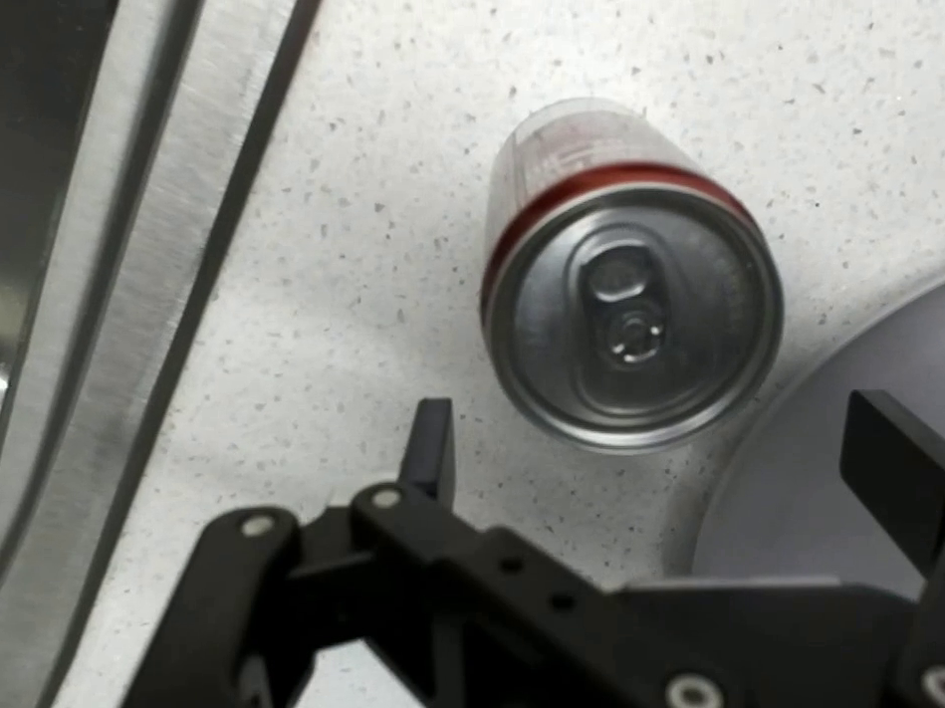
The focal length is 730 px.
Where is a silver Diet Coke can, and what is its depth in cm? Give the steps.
Pixel: (631, 303)
Endpoints: (513, 402), (707, 177)
Size in the image = sqrt((707 - 513)^2 + (402 - 177)^2) = 297 px
Actual size ≈ 5.4 cm
Distance = focal length * actual size / size in the image = 730 * 5.4 / 297 = 13.3 cm
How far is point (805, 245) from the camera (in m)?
0.235
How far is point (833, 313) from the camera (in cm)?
24.5
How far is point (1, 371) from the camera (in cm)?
36.4
